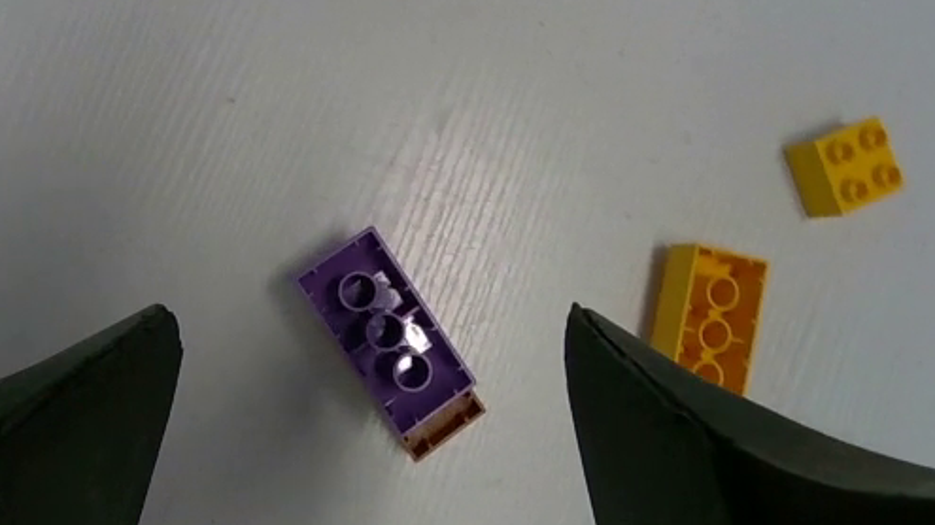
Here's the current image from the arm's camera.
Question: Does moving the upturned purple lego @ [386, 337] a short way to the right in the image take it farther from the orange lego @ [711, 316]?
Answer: No.

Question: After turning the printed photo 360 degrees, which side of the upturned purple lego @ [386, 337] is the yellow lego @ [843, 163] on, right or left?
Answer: Right.

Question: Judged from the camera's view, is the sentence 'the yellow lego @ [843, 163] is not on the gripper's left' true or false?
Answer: True.

